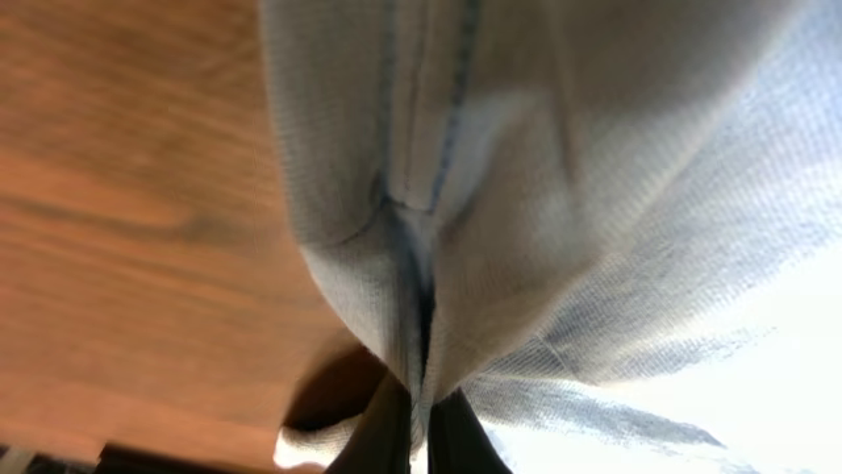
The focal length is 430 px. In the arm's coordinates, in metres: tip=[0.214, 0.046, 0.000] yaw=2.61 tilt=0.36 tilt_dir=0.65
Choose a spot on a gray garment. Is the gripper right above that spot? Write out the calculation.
Gray garment: pixel (562, 158)
Where the gripper would land: (425, 346)
Offset right in the image ≈ 0.020 m
Offset up in the image ≈ 0.056 m
Image right, in the arm's axes = (cos(yaw), sin(yaw)) = (cos(2.61), sin(2.61)) = (-0.862, 0.507)
Image up, in the arm's axes = (-sin(yaw), cos(yaw)) = (-0.507, -0.862)
Move = offset right · image right + offset up · image up = 0.020 · (-0.862, 0.507) + 0.056 · (-0.507, -0.862) = (-0.046, -0.038) m
New position = tip + move = (0.214, 0.046) + (-0.046, -0.038) = (0.168, 0.008) m
Distance to move = √((-0.046)² + (-0.038)²) = 0.060 m
Lined up (within 0.02 m)? 0.060 ≥ 0.02, so no
